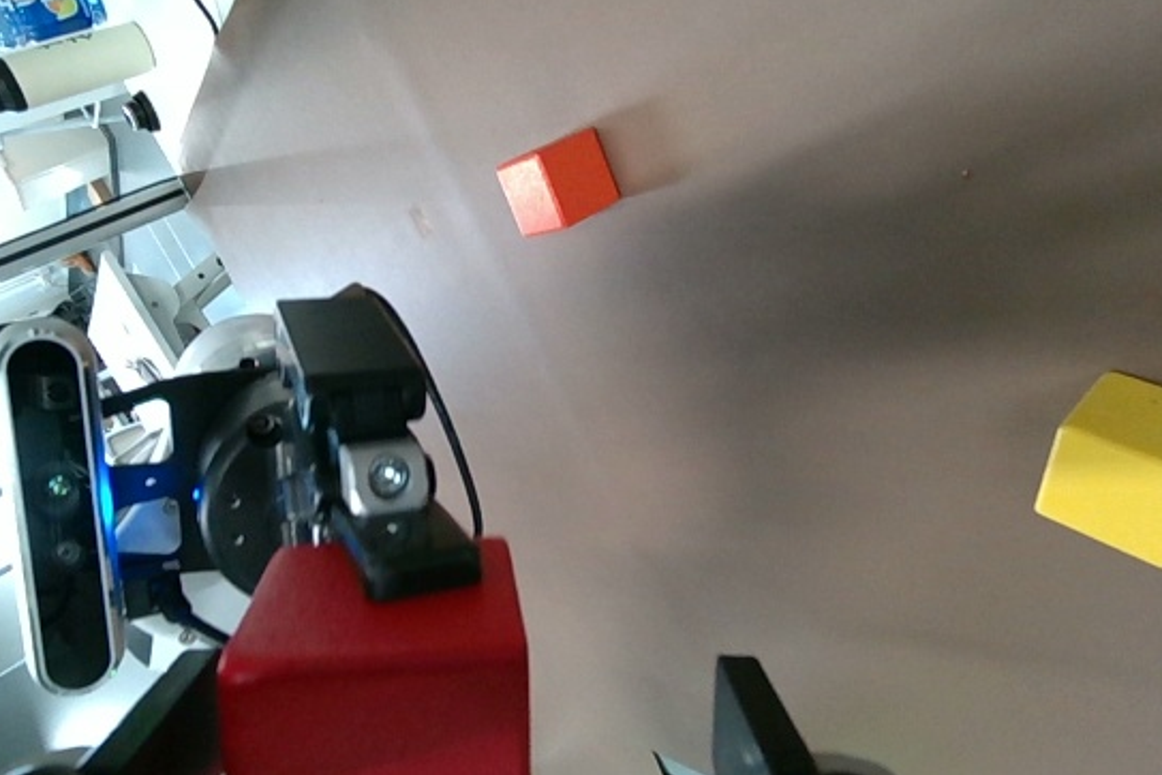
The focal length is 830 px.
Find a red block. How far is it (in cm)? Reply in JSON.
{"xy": [373, 720], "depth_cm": 13.7}
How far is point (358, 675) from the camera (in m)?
0.136
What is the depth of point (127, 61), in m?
1.100
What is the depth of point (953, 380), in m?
0.406
